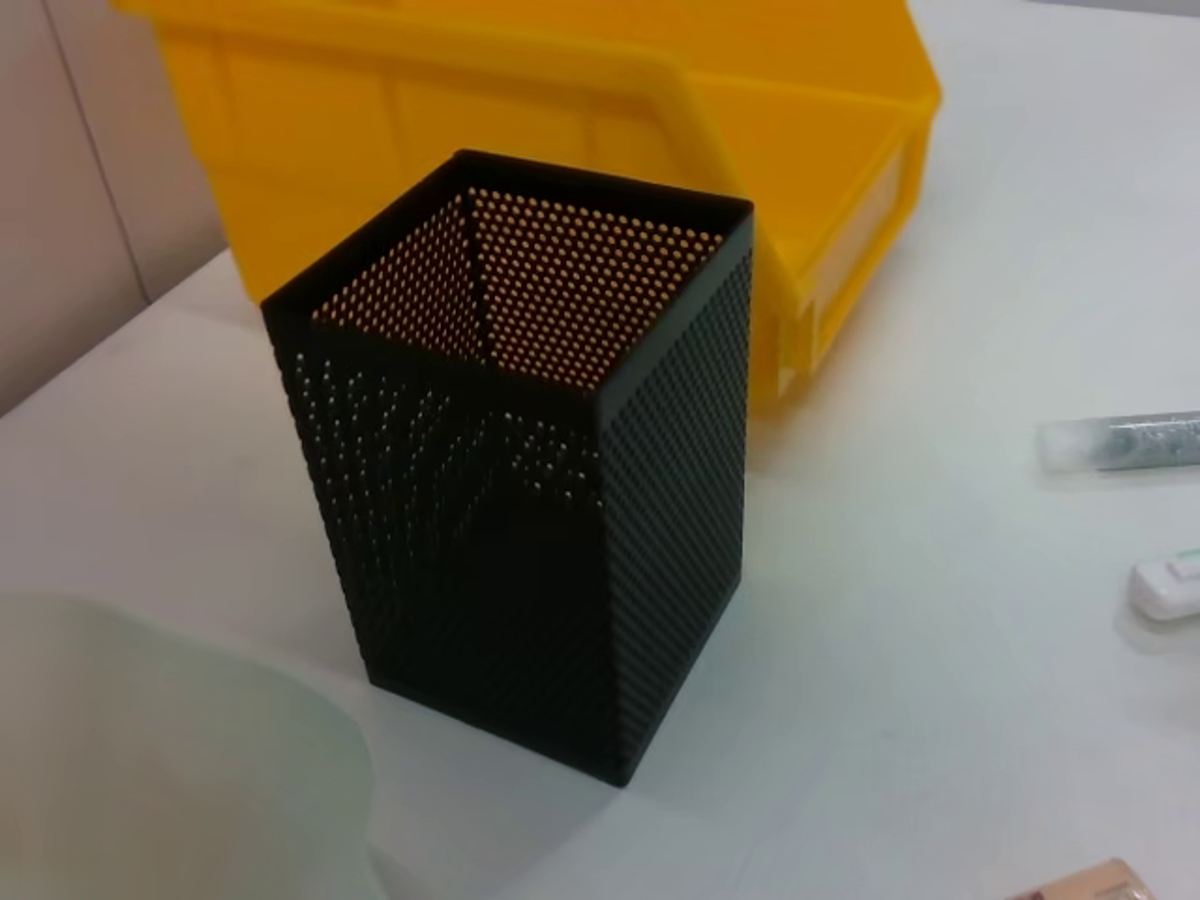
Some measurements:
Input: Tell me the width of the pen holder seen at (525, 505) in the real world.
[a] 100 mm
[b] 56 mm
Output: [a]
Input: The trash can seen at (561, 94) vs the pen holder seen at (525, 505), which is nearer the lens?
[a] the pen holder
[b] the trash can
Output: [a]
Input: The pen holder seen at (525, 505) to the trash can seen at (561, 94), how far?
[a] 267 mm
[b] 125 mm
[c] 59 mm
[d] 568 mm
Output: [b]
